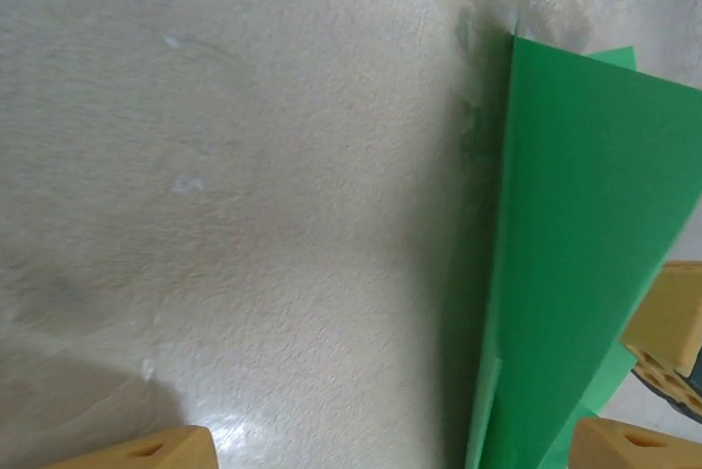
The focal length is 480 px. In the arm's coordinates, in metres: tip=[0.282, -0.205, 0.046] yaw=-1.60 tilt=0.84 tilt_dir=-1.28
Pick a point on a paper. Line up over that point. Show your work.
Paper: pixel (615, 149)
Spot straight below the gripper: (296, 391)
Offset right in the image ≈ 0.066 m
Offset up in the image ≈ 0.057 m
Image right, in the arm's axes = (cos(yaw), sin(yaw)) = (cos(-1.60), sin(-1.60)) = (-0.029, -1.000)
Image up, in the arm's axes = (-sin(yaw), cos(yaw)) = (1.000, -0.029)
Move = offset right * image right + offset up * image up = 0.066 * (-0.029, -1.000) + 0.057 * (1.000, -0.029) = (0.055, -0.068) m
Goal = tip + move = (0.282, -0.205) + (0.055, -0.068) = (0.337, -0.273) m
Distance to move = sqrt(0.055^2 + (-0.068)^2) = 0.087 m
Lined up before the move (within 0.02 m)? 0.087 >= 0.02, so no
